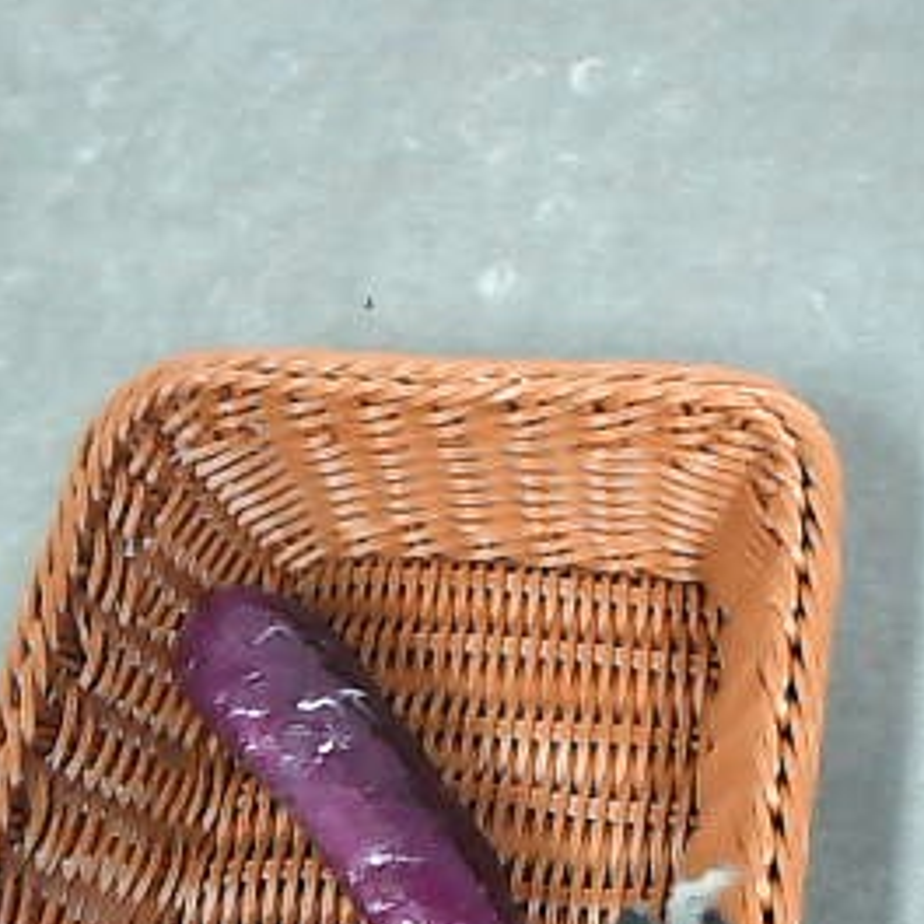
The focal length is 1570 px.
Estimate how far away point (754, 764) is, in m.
0.355
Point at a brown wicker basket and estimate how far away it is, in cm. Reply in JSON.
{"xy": [579, 561], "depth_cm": 42.6}
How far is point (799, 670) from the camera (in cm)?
35.9
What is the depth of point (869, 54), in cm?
50.7
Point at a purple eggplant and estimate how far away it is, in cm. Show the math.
Pixel: (267, 673)
Edges: (317, 848), (426, 760)
Size in pixels = sqrt((426 - 317)**2 + (848 - 760)**2) = 140 px
Actual size ~ 3.2 cm
Distance from the camera = focal length * actual size / size in pixels = 1570 * 3.2 / 140 = 35.9 cm
